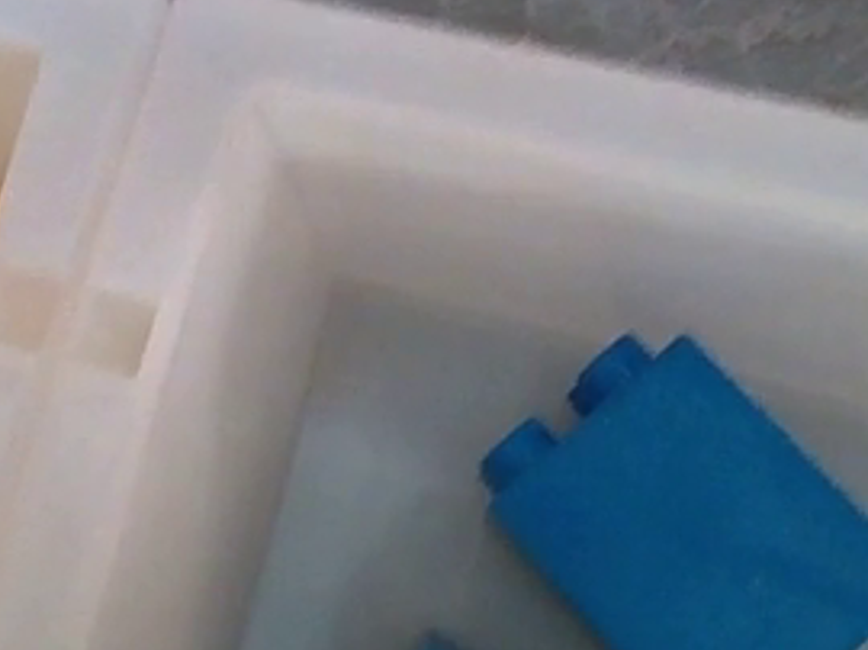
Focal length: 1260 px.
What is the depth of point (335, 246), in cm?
16.1
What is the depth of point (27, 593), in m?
0.111
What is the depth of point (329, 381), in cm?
18.5
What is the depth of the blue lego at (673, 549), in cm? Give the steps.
Actual size ≈ 3.1 cm
Edge pixels: (593, 622), (791, 443)
Size in pixels = √((791 − 593)² + (622 − 443)²) = 267 px
Distance from the camera = focal length × actual size ÷ size in pixels = 1260 × 3.1 ÷ 267 = 14.6 cm
